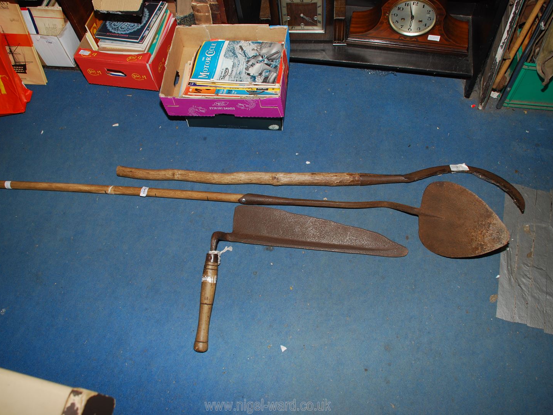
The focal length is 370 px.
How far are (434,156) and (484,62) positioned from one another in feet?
2.23

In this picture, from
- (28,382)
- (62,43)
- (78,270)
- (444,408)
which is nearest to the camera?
(28,382)

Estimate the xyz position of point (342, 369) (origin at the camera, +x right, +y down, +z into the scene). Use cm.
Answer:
(35, 86, 194)

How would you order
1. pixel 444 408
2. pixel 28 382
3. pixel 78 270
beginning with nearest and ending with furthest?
pixel 28 382
pixel 444 408
pixel 78 270

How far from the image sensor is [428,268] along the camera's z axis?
213 centimetres

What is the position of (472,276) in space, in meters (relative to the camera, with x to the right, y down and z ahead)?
(1.11, 0.39, 2.10)

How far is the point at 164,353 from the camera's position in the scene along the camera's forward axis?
201 centimetres

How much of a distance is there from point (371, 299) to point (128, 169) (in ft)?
5.60

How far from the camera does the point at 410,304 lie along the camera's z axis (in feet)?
6.76

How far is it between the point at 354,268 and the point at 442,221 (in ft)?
1.86

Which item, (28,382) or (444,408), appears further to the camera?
(444,408)

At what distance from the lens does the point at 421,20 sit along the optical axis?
2.56m

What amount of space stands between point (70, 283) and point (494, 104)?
303 cm

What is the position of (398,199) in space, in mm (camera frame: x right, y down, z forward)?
(763, -49, 2310)

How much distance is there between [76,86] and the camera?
2.85 meters

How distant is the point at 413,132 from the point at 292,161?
0.85 metres

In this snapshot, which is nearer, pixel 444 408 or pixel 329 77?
pixel 444 408

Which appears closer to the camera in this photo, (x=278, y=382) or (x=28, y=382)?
(x=28, y=382)

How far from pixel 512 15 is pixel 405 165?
100cm

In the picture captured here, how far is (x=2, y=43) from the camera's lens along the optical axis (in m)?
2.64

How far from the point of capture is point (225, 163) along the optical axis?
247 cm

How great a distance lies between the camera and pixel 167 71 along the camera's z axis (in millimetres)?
2388

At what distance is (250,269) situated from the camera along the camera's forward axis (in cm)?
218
